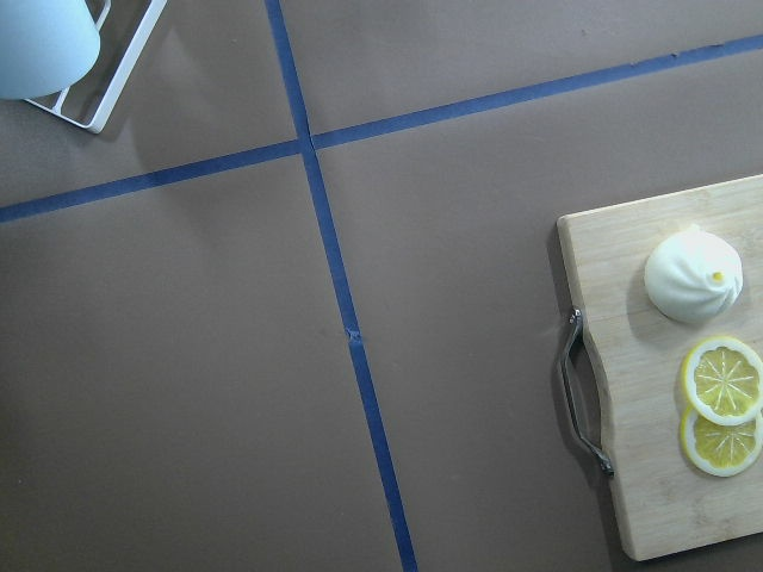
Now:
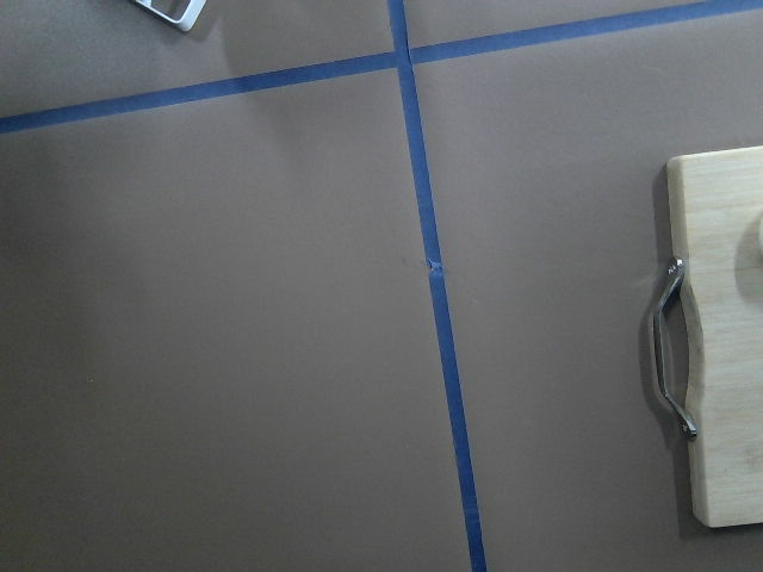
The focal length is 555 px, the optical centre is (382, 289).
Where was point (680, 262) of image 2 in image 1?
[577, 312]
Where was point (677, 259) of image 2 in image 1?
[575, 309]
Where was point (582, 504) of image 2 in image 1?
[517, 552]
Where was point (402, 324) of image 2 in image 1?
[327, 394]
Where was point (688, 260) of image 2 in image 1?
[584, 309]
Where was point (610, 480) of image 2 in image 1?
[541, 525]
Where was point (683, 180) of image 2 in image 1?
[571, 237]
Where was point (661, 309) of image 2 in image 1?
[567, 356]
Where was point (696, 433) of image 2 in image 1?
[613, 471]
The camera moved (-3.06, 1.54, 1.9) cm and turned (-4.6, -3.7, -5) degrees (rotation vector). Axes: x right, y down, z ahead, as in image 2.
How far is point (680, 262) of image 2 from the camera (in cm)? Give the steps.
Same point in image 1: (577, 312)
Lens distortion: small
Corrected for the turn = (577, 312) rotated by (4.6, 3.7, 5) degrees = (617, 286)
Shift in x = 617 - 680 = -63 px
Pixels from centre = 617 - 382 = 235 px
Depth = (focal length × move right - pixels from centre × move ahead) / shift = (555 × (-3.06) - 235 × 1.9) / (-63) = (-1698.3 - 446.5) / (-63) = -2144.8 / (-63) = 34.0 cm
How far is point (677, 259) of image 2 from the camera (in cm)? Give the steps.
Same point in image 1: (575, 309)
Lens distortion: small
Corrected for the turn = (575, 309) rotated by (4.6, 3.7, 5) degrees = (615, 283)
Shift in x = 615 - 677 = -62 px
Pixels from centre = 615 - 382 = 233 px
Depth = (focal length × move right - pixels from centre × move ahead) / shift = (555 × (-3.06) - 233 × 1.9) / (-62) = (-1698.3 - 442.7) / (-62) = -2141 / (-62) = 34.5 cm
